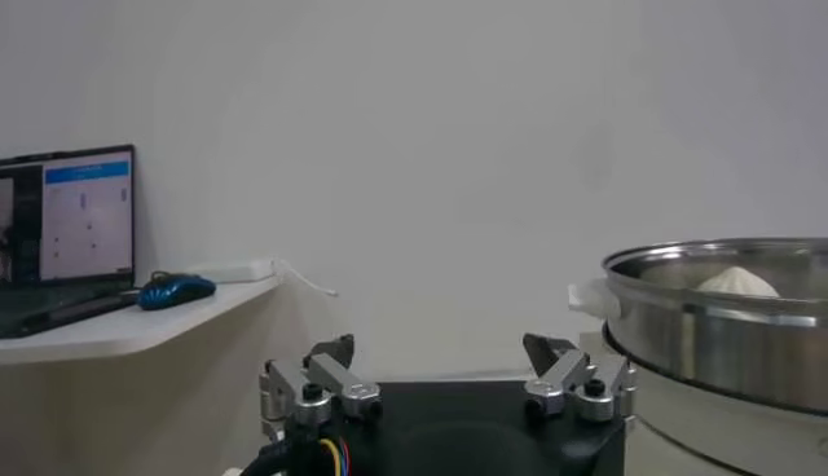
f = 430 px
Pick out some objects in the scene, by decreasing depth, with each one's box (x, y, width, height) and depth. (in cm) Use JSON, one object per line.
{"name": "black laptop", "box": [0, 145, 136, 193], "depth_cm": 72.9}
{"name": "white power strip", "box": [185, 259, 153, 37], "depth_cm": 66.0}
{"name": "blue computer mouse", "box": [137, 272, 79, 38], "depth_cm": 51.3}
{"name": "white electric cooker", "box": [569, 239, 259, 237], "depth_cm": 28.6}
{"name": "stainless steel steamer pot", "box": [603, 238, 225, 176], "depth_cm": 26.7}

